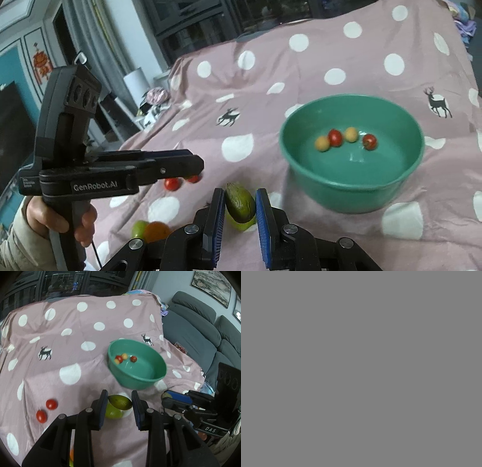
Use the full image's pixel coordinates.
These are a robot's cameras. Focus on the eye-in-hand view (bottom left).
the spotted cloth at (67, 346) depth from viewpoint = 0.346 m
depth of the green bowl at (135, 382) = 0.238 m
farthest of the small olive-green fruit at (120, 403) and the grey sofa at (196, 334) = The grey sofa
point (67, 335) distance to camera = 0.399 m
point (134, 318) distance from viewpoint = 0.573 m
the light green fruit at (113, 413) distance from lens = 0.193 m
